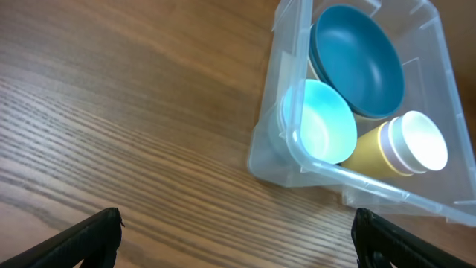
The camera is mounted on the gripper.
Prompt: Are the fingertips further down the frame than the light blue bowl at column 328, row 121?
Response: yes

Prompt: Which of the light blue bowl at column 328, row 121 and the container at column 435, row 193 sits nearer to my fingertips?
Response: light blue bowl

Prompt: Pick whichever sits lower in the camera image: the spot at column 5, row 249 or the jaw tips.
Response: the spot at column 5, row 249

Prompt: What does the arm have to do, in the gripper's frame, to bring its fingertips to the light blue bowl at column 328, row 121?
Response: right: 5.4 inches, down: 2.8 inches, forward: 10.4 inches

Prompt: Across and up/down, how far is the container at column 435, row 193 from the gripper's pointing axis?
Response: right: 10.7 inches, down: 5.7 inches

